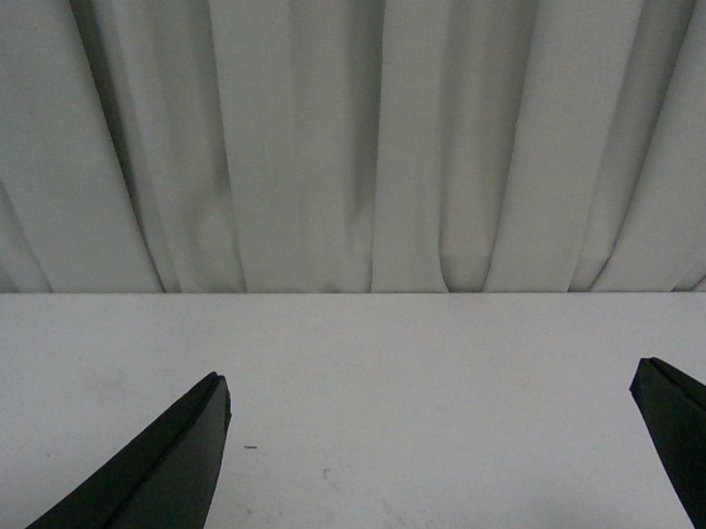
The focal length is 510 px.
**Let me know the depth of the white table seen at [420, 372].
1) 147.7 inches
2) 37.3 inches
3) 74.2 inches
4) 18.7 inches**
4

**the depth at the point at [188, 418]?
1) 2.0 inches
2) 3.4 inches**
2

**What distance is there between the point at [188, 418] and the white table seen at [420, 372]?
1) 16.0 inches
2) 7.7 inches**
1

**What's the range from the camera to the point at [617, 31]?
1) 8.6 inches
2) 15.3 inches**
2

**i need the depth for the point at [13, 487]
1) 3.7 inches
2) 30.1 inches
3) 7.5 inches
4) 15.0 inches**
4

**Let me know whether the point at [448, 112] is farther from the camera than 8 inches.
1) Yes
2) No**
1

**Work out how far the point at [545, 510] is from the camera's viewpoint.
1) 6.7 inches
2) 13.8 inches**
2

